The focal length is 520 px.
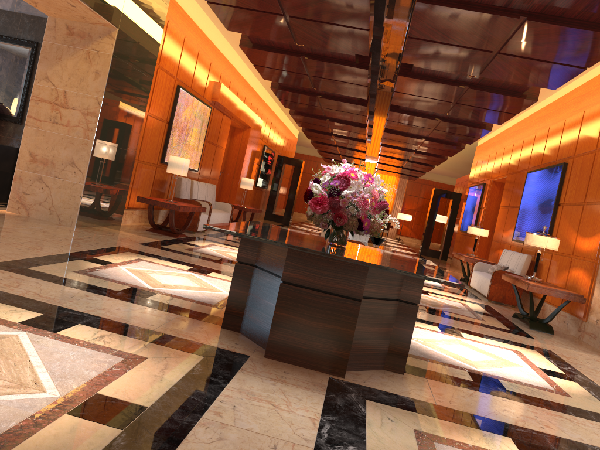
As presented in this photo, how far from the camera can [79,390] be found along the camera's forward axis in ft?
7.44

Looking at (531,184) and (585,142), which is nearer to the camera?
(585,142)

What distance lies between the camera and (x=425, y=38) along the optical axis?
6.38 meters

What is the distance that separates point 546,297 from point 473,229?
3.20m

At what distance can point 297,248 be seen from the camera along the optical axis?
10.2 ft

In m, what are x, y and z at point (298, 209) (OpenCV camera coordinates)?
(-0.09, 0.31, 31.14)

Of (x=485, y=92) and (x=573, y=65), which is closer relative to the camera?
(x=573, y=65)

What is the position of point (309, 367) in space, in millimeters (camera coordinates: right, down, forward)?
(60, 1019, 3238)

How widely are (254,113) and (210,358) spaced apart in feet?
40.2

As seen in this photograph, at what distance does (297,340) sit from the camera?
10.7ft

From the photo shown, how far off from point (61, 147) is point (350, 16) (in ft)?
13.8

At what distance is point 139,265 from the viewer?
17.6 ft

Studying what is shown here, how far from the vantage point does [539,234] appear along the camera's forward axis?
721 cm

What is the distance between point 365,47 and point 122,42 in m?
3.36

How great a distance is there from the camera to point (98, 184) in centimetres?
734

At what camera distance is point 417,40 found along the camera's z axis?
21.3 feet

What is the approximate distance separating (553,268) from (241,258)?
21.1 feet

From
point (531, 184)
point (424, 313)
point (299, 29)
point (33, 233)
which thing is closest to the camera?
point (33, 233)

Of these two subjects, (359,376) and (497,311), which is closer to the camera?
(359,376)

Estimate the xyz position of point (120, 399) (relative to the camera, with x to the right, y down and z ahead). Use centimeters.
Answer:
(-78, 85, 227)

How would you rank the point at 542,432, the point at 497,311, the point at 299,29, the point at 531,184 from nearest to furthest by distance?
the point at 542,432 → the point at 299,29 → the point at 497,311 → the point at 531,184

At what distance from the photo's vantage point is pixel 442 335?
520cm

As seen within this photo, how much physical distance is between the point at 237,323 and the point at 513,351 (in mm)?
3028
